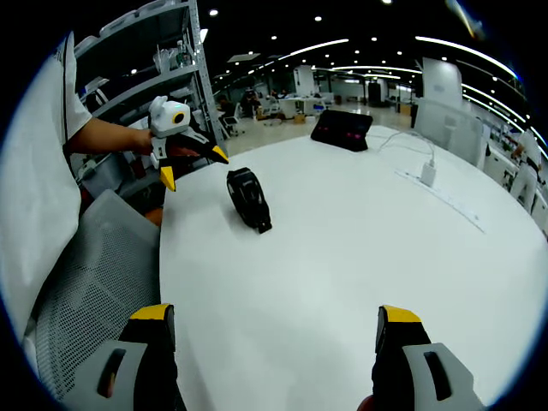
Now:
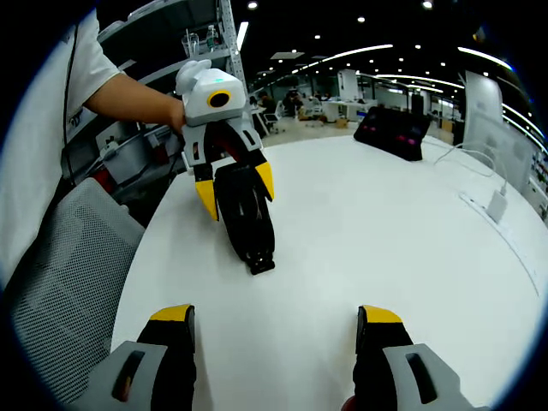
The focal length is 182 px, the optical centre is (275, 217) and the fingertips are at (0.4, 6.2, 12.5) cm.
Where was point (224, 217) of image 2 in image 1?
[236, 204]
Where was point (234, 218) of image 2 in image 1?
[246, 203]
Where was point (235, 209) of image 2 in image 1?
[248, 196]
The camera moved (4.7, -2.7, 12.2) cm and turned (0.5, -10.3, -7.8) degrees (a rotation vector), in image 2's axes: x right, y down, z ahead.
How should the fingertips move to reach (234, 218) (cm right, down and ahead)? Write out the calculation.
In image 1: (246, 203)
Lens distortion: small
Corrected for the turn = (246, 203) rotated by (-0.5, 10.3, 7.8) degrees = (281, 203)
Disparity in x = 281 - 234 = 47 px
Pixels from centre = 281 - 275 = 6 px
Depth = (focal length × move right - pixels from centre × move ahead) / disparity = (182 × 4.7 - 6 × 12.2) / 47 = (855.4 - 73.2) / 47 = 782.2 / 47 = 16.6 cm
Right of the camera ≈ -3.9 cm
Down from the camera ≈ 0.1 cm
From the fingertips = (right, down, depth) - fingertips = (-3.9, 0.1, 16.6) - (0.4, 6.2, 12.5) = (-4.3, -6.1, 4.1) cm
Would the fingertips close on that exact spot? no
